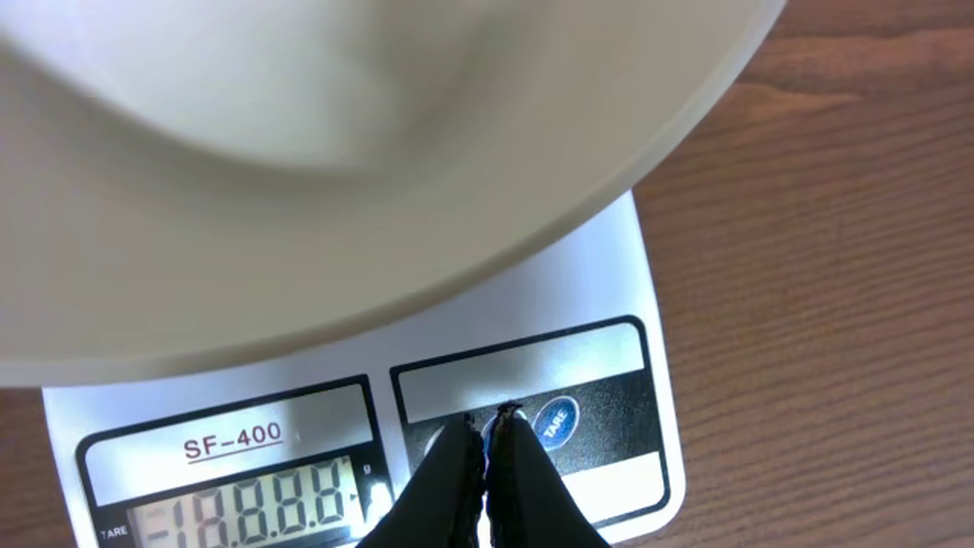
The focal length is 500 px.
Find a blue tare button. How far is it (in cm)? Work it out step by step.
Location: (554, 417)
Opposite edges: (543, 407), (571, 435)
Size in the image = √((571 − 543)² + (435 − 407)²) = 40 px
Actual size ≈ 1.1 cm
Distance = focal length × actual size / size in the image = 500 × 1.1 / 40 = 13.8 cm
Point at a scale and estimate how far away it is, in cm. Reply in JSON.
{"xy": [611, 267], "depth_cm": 13.4}
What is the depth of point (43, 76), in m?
0.100
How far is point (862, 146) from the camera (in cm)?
17.3
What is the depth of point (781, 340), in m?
0.162
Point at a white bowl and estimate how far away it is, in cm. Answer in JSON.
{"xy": [305, 137], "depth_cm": 11.4}
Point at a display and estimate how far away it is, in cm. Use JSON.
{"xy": [261, 500], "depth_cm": 12.1}
